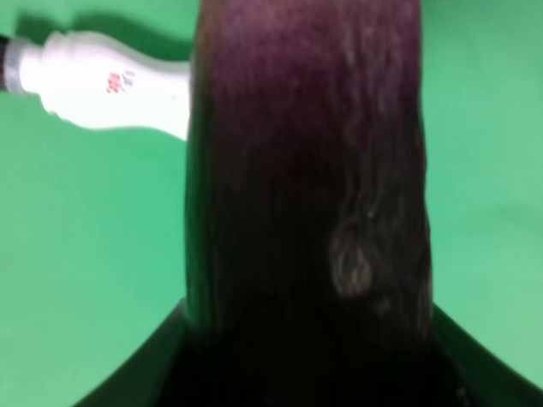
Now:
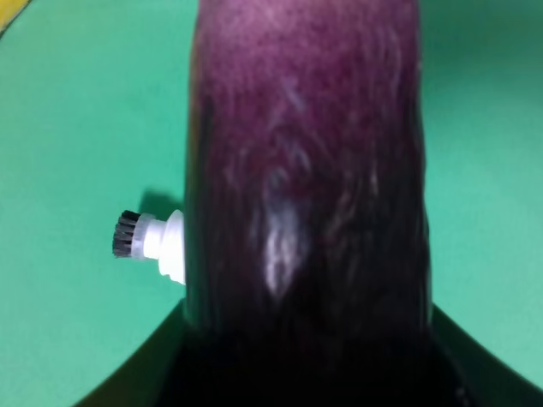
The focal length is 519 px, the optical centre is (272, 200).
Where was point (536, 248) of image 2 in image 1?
[462, 82]
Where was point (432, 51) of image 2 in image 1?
out of view
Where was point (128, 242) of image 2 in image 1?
[2, 70]
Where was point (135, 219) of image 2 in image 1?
[5, 41]
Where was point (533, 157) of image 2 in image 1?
out of view
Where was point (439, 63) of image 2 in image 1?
out of view
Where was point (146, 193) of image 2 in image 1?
[22, 15]
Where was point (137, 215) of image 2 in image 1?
[9, 38]
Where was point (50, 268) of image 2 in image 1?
out of view
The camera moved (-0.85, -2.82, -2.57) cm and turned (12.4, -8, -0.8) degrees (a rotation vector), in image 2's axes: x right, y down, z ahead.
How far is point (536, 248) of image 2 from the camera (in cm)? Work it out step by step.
Match in image 1: (462, 82)
Lens distortion: small
Without the rotation = (462, 82) rotated by (-12.4, 8, 0.8) degrees = (544, 196)
Parallax in y = 196 − 248 = -52 px
Pixels from centre = 196 − 200 = -4 px
Depth = (focal length × move down − pixels from centre × move ahead) / parallax = (519 × (-2.82) − (-4) × (-2.57)) / (-52) = (-1463.58 − 10.28) / (-52) = -1473.86 / (-52) = 28.3 cm
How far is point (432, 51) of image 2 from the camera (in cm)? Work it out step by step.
Match in image 1: out of view, so can't triangulate
Depth ≈ 28.5 cm
